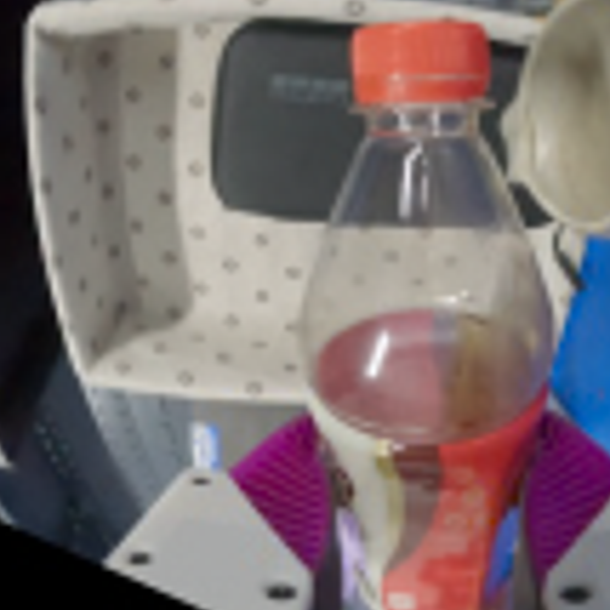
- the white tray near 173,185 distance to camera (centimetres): 34.2
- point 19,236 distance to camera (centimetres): 41.1
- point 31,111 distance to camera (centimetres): 24.1
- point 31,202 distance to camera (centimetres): 43.0
